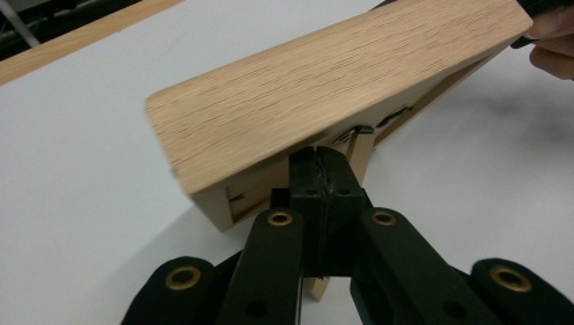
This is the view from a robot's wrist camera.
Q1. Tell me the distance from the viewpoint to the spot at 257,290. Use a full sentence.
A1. In camera coordinates, the spot at 257,290 has a depth of 4.9cm.

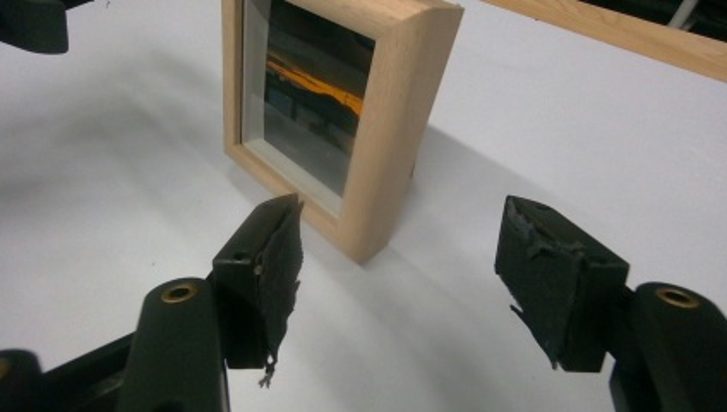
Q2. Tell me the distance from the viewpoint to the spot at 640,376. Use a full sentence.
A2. In camera coordinates, the spot at 640,376 has a depth of 6.1cm.

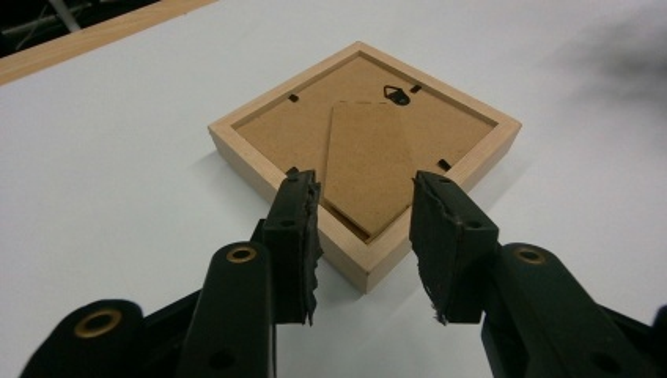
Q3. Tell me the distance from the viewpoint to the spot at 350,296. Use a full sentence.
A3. In camera coordinates, the spot at 350,296 has a depth of 15.7cm.

